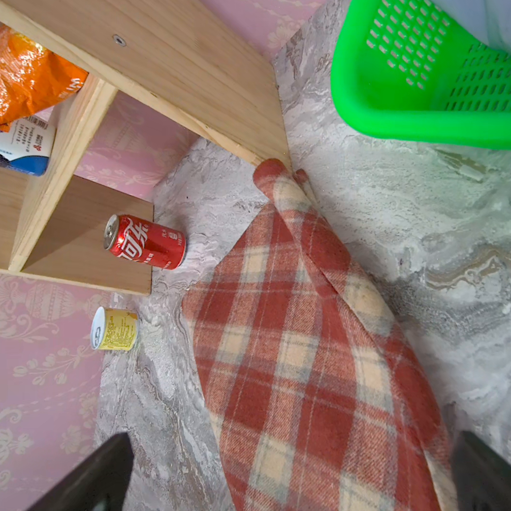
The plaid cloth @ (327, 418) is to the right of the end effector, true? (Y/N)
Y
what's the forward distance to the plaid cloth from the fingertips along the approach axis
about 0.14 meters
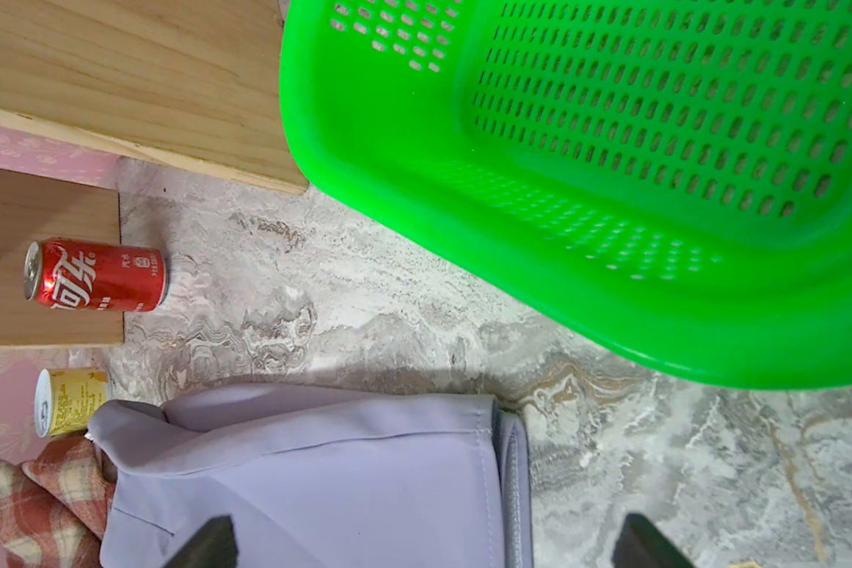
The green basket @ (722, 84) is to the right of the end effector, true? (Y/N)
Y
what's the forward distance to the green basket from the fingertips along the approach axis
about 0.14 meters
